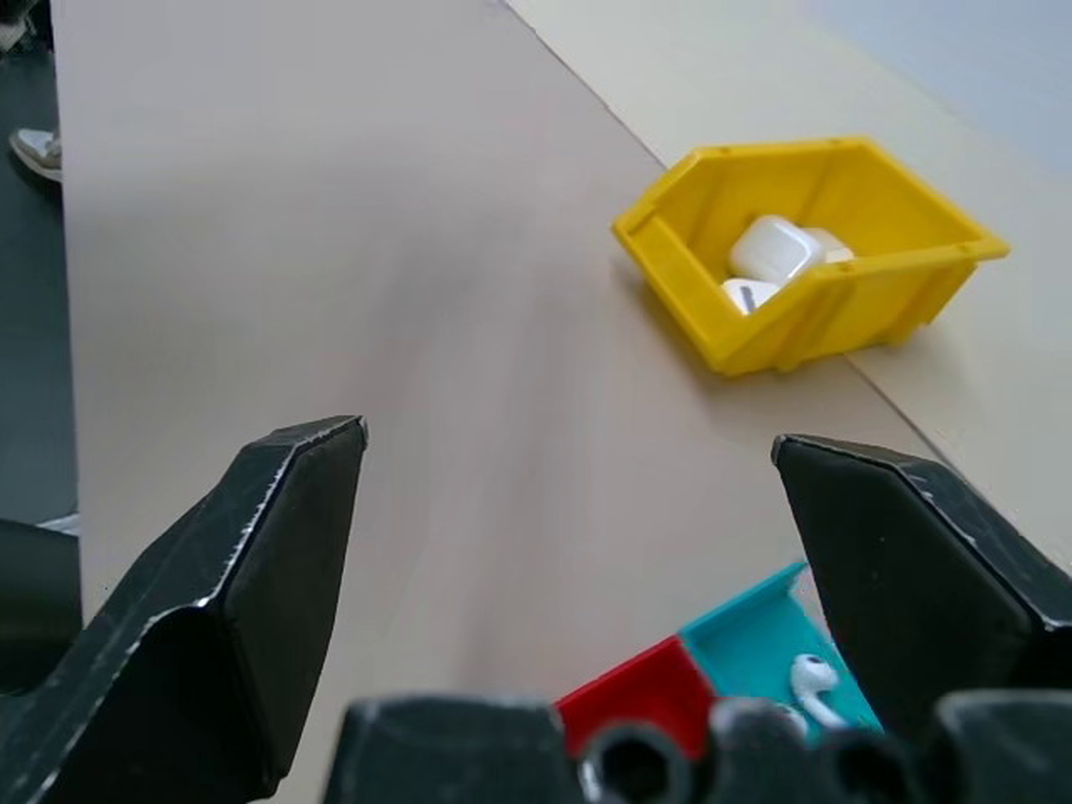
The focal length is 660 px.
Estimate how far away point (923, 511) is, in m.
0.068
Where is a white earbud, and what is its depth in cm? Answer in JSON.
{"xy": [813, 677], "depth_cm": 22.1}
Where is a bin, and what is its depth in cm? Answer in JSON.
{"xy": [690, 258], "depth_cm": 34.4}
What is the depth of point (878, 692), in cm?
7.5
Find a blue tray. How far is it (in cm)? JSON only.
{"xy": [746, 644], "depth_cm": 23.9}
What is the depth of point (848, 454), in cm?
8.3
